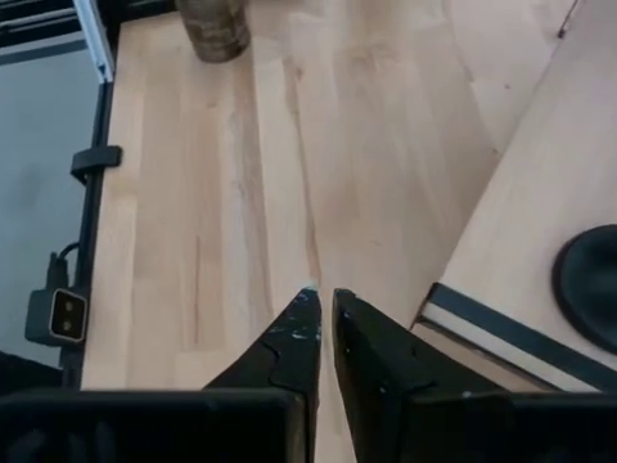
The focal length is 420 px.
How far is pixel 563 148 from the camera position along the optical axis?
10.16 inches

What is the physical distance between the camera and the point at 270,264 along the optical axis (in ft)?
1.320

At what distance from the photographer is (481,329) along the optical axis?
18.8cm

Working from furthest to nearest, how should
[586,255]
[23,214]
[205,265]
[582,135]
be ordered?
1. [23,214]
2. [205,265]
3. [582,135]
4. [586,255]

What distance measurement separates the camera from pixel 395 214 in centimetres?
41.1

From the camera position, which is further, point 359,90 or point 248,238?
point 359,90

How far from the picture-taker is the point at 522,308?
0.728ft

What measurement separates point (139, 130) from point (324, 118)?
0.221 metres

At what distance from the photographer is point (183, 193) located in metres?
0.445

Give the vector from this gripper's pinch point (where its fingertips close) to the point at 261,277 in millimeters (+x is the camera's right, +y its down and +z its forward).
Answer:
(-49, 24, 288)

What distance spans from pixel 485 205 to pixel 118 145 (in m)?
0.412

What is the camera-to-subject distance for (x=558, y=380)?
0.582 feet

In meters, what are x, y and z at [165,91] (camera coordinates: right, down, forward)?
(-0.179, -0.174, 0.510)

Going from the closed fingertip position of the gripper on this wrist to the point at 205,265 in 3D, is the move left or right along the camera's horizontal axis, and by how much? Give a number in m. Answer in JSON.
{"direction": "left", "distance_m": 0.107}

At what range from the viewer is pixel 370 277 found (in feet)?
1.271

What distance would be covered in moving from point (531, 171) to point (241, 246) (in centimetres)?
25.9

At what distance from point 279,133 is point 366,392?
1.362 feet

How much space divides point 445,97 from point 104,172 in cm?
39.1

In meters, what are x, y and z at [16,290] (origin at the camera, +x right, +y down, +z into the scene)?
(-1.000, 0.200, 1.356)

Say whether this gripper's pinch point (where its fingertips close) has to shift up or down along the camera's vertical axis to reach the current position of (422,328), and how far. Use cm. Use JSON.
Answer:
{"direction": "down", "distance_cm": 2.7}

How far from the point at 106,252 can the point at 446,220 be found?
1.131 feet

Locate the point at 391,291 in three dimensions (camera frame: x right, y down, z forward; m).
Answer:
(0.074, 0.054, 0.381)

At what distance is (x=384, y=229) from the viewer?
1.329 feet

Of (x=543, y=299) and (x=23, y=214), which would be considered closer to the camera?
(x=543, y=299)

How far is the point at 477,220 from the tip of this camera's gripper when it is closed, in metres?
0.166

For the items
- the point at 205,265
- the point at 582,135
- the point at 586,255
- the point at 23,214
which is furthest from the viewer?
the point at 23,214

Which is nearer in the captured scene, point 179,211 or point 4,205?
point 179,211
